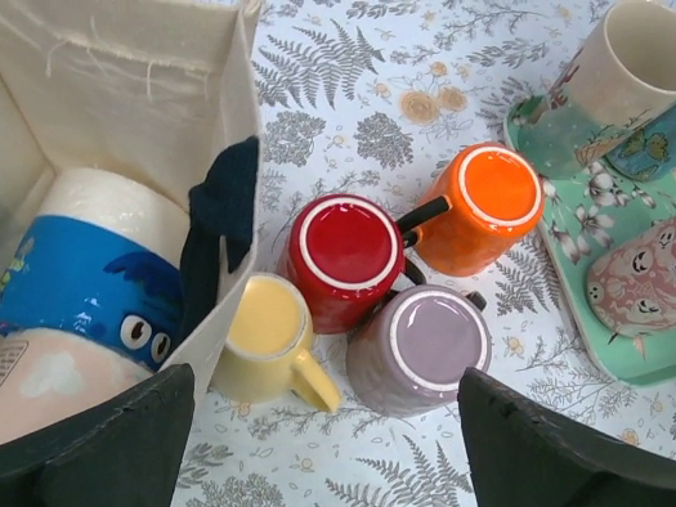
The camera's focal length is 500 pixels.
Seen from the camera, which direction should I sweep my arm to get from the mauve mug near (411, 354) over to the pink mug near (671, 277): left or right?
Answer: Right
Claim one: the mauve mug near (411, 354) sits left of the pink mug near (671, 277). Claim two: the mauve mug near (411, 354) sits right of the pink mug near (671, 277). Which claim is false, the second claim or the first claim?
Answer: The second claim
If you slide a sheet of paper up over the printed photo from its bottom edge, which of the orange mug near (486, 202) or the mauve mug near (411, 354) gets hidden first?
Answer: The mauve mug
